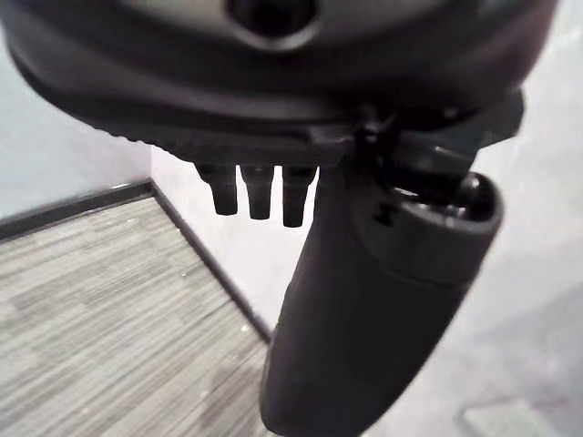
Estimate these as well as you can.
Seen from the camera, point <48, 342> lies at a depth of 53cm.
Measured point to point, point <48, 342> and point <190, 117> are 71cm apart.
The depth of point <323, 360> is 11cm.
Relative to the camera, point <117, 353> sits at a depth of 56cm.
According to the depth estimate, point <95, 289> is 62cm from the camera.
